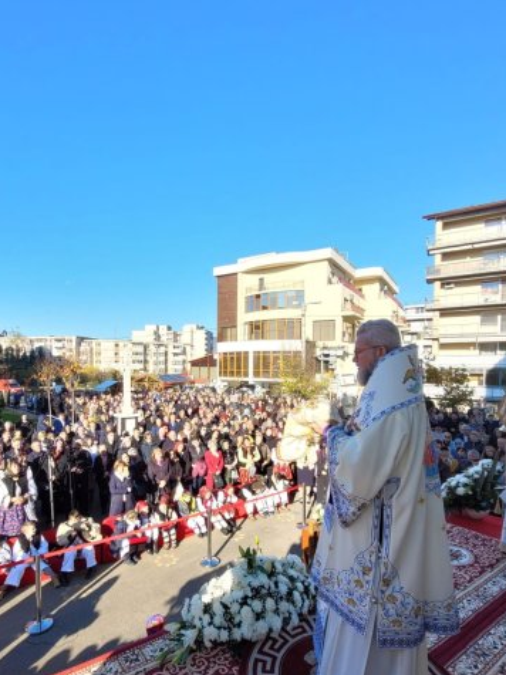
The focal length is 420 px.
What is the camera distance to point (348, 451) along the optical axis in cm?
230

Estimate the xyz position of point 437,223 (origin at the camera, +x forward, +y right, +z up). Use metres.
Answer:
(33.91, 13.66, 8.26)

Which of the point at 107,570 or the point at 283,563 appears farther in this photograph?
the point at 107,570

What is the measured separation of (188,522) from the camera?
7.67 m

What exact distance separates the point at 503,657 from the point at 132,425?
12434 mm

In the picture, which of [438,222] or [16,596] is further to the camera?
[438,222]

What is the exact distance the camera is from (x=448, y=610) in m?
2.36

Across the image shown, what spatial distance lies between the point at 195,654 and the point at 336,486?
2255mm

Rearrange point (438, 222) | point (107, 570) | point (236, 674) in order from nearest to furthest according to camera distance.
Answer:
point (236, 674)
point (107, 570)
point (438, 222)

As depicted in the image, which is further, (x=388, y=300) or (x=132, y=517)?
(x=388, y=300)

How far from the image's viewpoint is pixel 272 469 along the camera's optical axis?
35.5 ft

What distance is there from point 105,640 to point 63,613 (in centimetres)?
92

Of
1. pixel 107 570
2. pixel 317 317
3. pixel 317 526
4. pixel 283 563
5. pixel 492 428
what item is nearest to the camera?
pixel 283 563

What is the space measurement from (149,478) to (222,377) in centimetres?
3585

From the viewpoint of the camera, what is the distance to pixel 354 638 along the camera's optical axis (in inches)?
95.9

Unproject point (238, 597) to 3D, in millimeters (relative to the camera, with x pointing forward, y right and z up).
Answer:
(3447, -132, -2298)

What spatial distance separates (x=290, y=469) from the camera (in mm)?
10383

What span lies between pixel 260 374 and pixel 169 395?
12.4 metres

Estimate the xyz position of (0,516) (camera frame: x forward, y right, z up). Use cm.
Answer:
(589, -392, -279)

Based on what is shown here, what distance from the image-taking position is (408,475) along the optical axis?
2.34 m

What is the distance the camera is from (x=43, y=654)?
4026mm

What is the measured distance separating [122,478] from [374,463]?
595 cm

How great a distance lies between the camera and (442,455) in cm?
943
